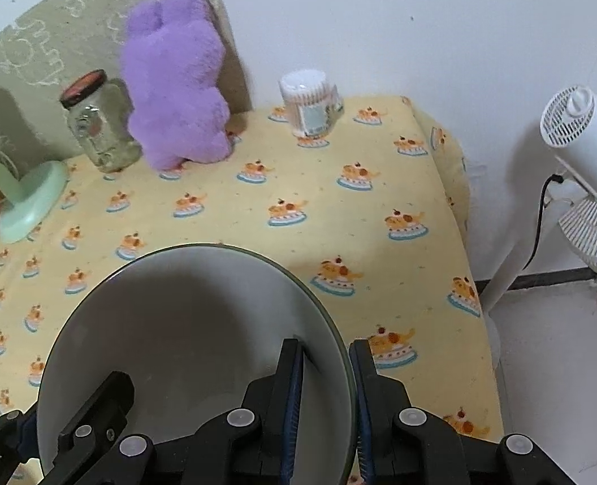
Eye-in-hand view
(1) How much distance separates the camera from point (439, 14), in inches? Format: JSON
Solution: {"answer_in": 14}
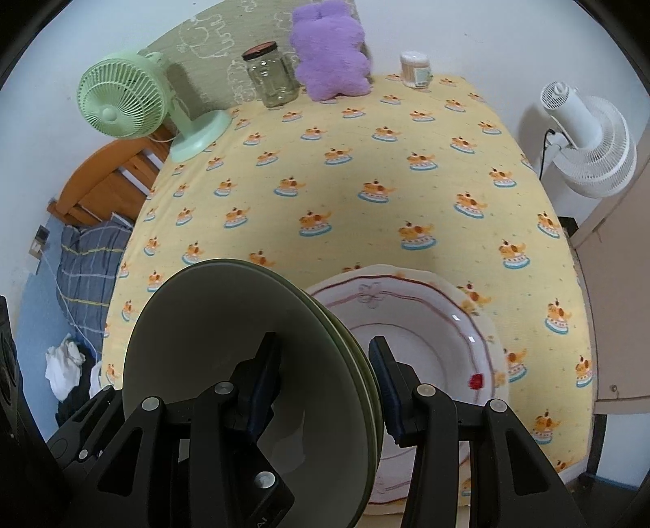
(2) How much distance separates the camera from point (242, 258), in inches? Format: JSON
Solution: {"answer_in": 11}
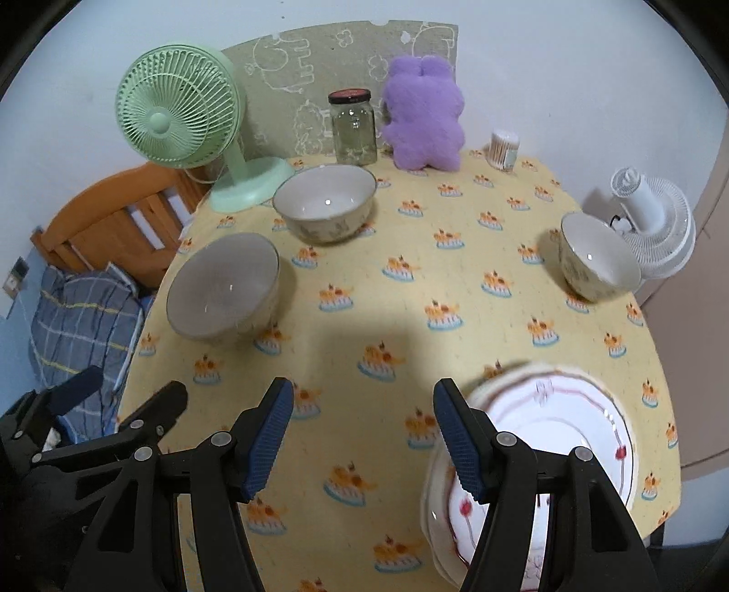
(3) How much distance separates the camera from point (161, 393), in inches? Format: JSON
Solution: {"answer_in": 4}
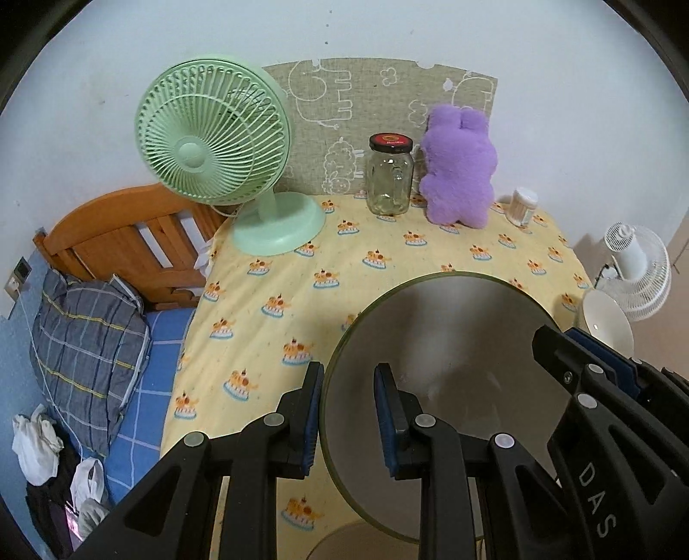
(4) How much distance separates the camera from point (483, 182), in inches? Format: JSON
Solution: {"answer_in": 15}
